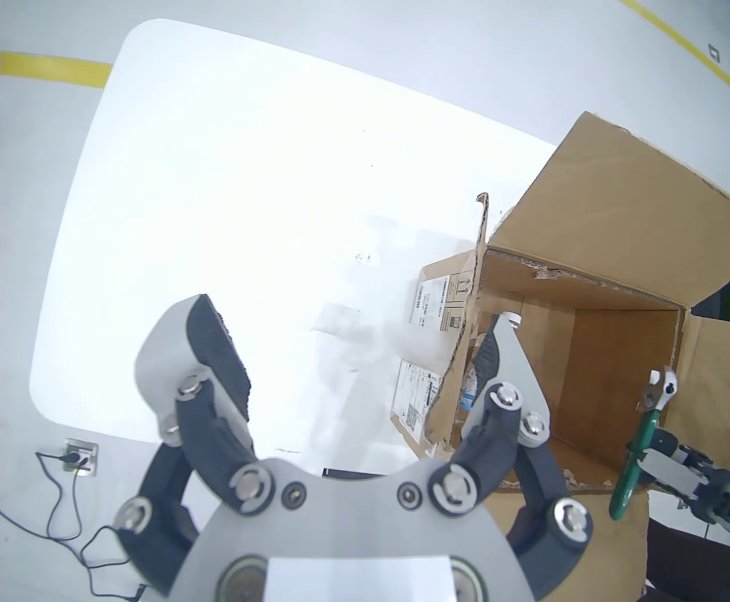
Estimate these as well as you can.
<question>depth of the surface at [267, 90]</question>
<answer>about 379mm</answer>
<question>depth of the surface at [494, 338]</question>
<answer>about 103mm</answer>
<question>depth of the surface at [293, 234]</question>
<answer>about 387mm</answer>
